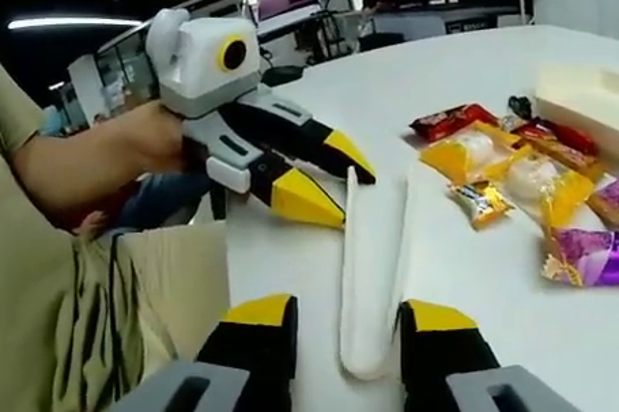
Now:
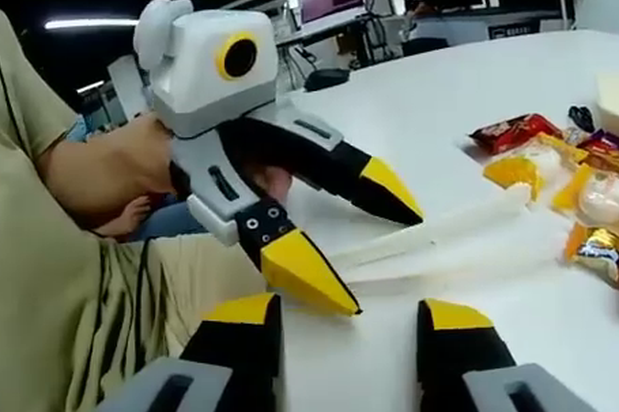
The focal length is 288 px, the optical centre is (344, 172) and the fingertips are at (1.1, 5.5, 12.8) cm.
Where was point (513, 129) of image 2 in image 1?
[449, 118]
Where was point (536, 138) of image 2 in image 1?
[472, 125]
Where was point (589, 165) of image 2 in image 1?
[522, 148]
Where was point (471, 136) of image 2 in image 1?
[410, 126]
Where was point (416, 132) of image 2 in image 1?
[364, 123]
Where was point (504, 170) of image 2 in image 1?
[437, 155]
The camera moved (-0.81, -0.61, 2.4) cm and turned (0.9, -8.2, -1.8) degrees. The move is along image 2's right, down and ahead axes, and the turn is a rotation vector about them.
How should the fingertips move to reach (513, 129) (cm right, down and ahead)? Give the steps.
In image 1: (449, 118)
Lens distortion: too large to triangulate
Estimated depth ≈ 21.1 cm
Right of the camera ≈ 14.2 cm
Down from the camera ≈ -3.6 cm
Offset = (right, down, depth) − fingertips = (14.2, -3.6, 21.1) − (1.1, 5.5, 12.8) = (13.1, -9.1, 8.3) cm
If I closed now, would that point be between the fingertips? no
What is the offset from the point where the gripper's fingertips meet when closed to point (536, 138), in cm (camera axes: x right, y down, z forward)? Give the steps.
In image 1: (472, 125)
Lens distortion: too large to triangulate
Estimated depth ≈ 19.8 cm
Right of the camera ≈ 15.8 cm
Down from the camera ≈ -2.9 cm
Offset = (right, down, depth) − fingertips = (15.8, -2.9, 19.8) − (1.1, 5.5, 12.8) = (14.7, -8.4, 7.0) cm
If I closed now, would that point be between the fingertips? no
